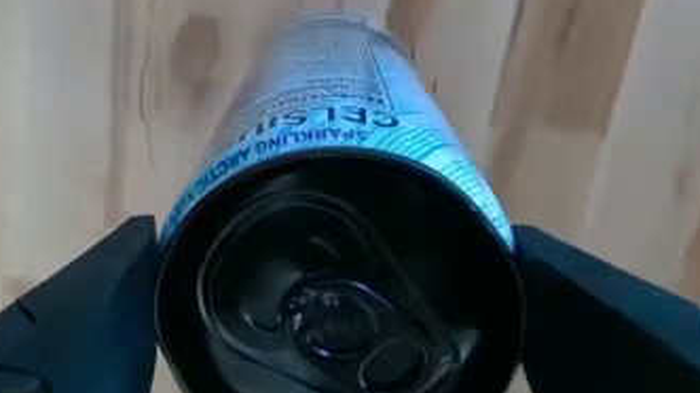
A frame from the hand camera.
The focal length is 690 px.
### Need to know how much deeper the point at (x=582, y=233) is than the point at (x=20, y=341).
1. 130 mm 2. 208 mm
2.

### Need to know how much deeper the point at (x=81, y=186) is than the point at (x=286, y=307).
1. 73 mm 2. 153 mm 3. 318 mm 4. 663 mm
2.

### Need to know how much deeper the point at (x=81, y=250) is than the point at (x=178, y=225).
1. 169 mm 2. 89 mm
1.

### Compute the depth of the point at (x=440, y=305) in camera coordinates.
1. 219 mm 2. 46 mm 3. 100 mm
3.

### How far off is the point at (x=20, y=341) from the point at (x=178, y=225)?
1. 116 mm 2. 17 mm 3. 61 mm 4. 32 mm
4.

